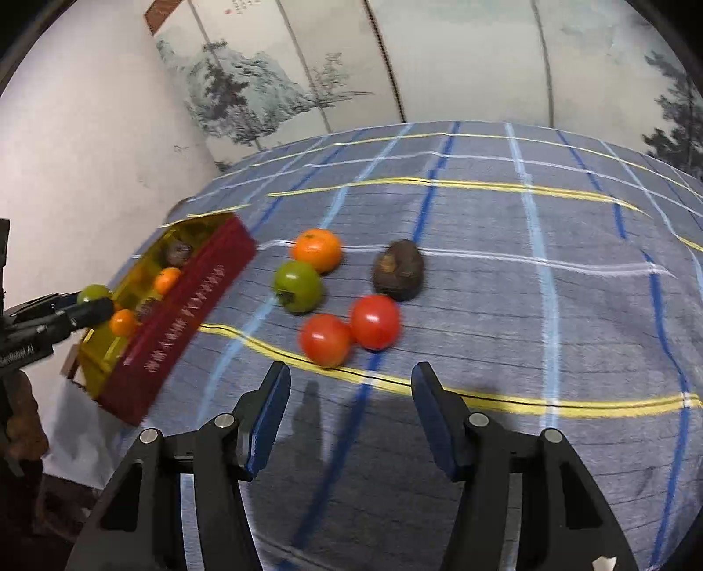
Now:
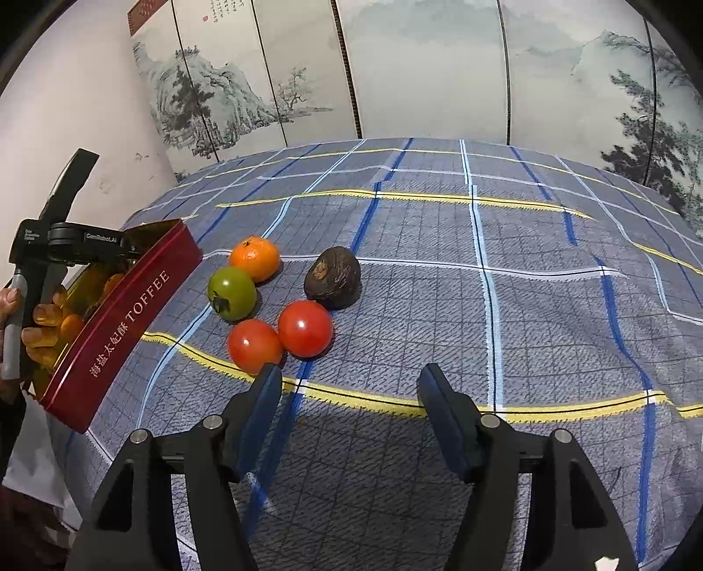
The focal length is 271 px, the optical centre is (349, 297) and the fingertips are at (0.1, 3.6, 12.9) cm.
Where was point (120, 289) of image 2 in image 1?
[177, 284]
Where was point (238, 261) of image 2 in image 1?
[301, 253]
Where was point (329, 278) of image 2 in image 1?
[398, 272]
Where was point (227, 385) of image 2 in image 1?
[298, 377]
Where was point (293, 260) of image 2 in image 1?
[355, 250]
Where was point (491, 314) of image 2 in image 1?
[548, 309]
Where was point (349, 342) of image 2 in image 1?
[416, 335]
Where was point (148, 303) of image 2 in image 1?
[207, 297]
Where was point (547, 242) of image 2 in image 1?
[598, 235]
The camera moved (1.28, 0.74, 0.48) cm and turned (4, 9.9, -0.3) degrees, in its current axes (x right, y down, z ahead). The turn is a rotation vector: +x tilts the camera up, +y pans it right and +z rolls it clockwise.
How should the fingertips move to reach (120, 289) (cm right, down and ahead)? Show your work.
Match in image 1: (177, 284)
Lens distortion: too large to triangulate
Depth by eye ≈ 16.6 cm
Right of the camera ≈ -19.2 cm
Down from the camera ≈ -0.7 cm
Offset = (right, down, depth) - fingertips = (-19.2, -0.7, 16.6) - (0.1, 3.6, 12.9) = (-19.3, -4.3, 3.7) cm
Between the fingers? no
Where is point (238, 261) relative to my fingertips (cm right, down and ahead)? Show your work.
Match in image 1: (301, 253)
Lens distortion: too large to triangulate
Depth by eye ≈ 19.0 cm
Right of the camera ≈ -8.3 cm
Down from the camera ≈ -2.7 cm
Offset = (right, down, depth) - fingertips = (-8.3, -2.7, 19.0) - (0.1, 3.6, 12.9) = (-8.4, -6.3, 6.1) cm
Between the fingers? no
